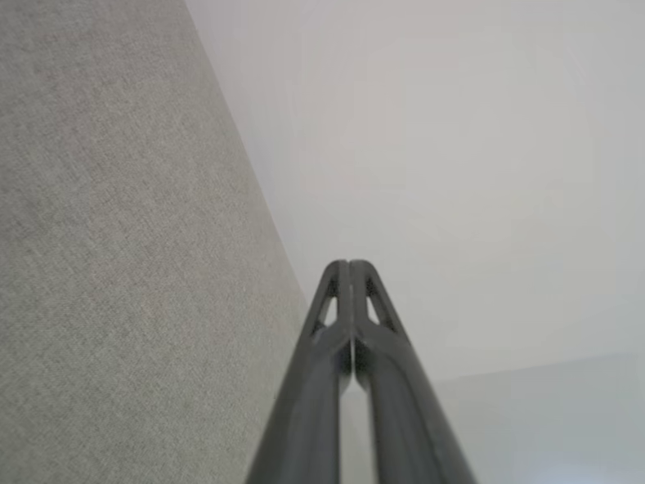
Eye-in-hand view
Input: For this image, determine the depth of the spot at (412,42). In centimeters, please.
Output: 51.5 centimeters.
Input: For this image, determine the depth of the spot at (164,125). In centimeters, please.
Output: 28.3 centimeters.
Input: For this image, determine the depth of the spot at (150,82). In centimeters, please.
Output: 27.8 centimeters.
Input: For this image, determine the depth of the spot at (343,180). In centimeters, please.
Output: 64.8 centimeters.
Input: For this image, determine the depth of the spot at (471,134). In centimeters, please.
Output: 57.0 centimeters.
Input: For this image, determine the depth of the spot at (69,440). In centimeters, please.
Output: 18.6 centimeters.
